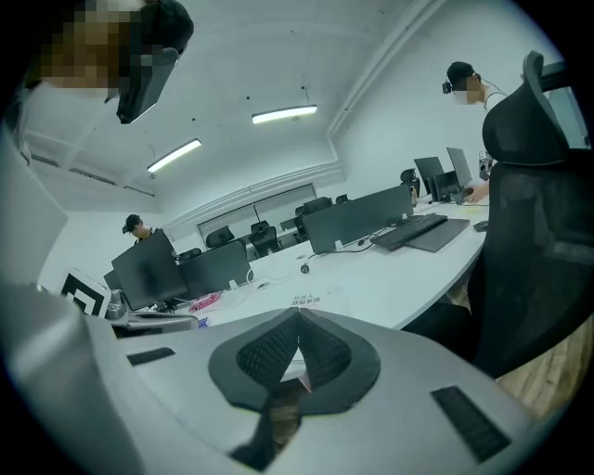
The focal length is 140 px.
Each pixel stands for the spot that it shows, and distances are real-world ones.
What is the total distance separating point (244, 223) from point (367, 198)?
11.892 ft

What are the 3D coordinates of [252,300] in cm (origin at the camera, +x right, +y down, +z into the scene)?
(-19.7, 26.5, 55.2)

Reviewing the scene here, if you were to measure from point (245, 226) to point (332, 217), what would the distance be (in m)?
3.525

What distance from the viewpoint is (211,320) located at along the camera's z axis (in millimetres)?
467

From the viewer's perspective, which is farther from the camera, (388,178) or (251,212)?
(251,212)

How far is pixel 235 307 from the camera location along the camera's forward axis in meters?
0.526

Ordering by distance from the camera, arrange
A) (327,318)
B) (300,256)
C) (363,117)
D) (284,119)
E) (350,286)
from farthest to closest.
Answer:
1. (284,119)
2. (363,117)
3. (300,256)
4. (350,286)
5. (327,318)

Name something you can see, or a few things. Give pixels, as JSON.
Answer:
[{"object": "high-backed black mesh office chair", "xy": [543, 224]}]

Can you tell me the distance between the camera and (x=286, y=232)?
347.3 centimetres

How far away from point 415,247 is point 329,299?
0.408 m

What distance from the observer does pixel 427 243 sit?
43.2cm

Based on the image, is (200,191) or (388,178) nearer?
(388,178)

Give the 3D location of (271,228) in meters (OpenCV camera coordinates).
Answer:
(-0.510, -0.170, 2.548)

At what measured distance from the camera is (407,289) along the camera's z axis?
0.298m

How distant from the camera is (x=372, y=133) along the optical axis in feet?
7.207

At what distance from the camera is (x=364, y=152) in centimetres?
265.6

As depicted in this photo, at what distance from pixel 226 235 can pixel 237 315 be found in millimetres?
1144

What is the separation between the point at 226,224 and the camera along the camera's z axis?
3.736 metres
